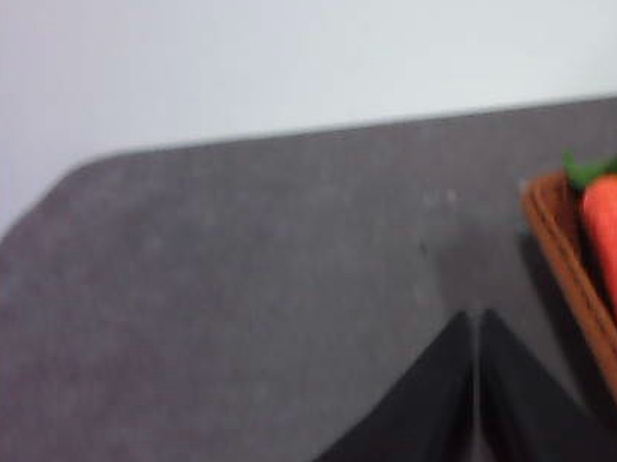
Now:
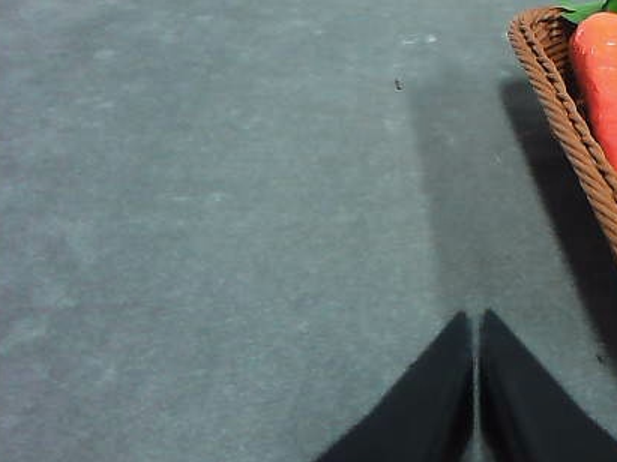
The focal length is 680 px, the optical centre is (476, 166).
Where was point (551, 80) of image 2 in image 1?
[563, 252]
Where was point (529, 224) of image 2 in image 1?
hidden
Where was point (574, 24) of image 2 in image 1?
[581, 190]
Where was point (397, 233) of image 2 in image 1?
hidden
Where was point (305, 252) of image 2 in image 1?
hidden
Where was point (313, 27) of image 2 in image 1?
[341, 195]
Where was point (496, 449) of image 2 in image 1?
on the gripper
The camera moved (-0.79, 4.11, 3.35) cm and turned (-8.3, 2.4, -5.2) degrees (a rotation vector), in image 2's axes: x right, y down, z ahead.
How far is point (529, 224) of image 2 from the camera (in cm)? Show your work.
Same point in image 1: hidden, so can't triangulate
Depth by eye: about 34.9 cm
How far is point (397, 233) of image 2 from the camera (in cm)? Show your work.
Same point in image 1: hidden, so can't triangulate
Depth by eye: about 34.1 cm
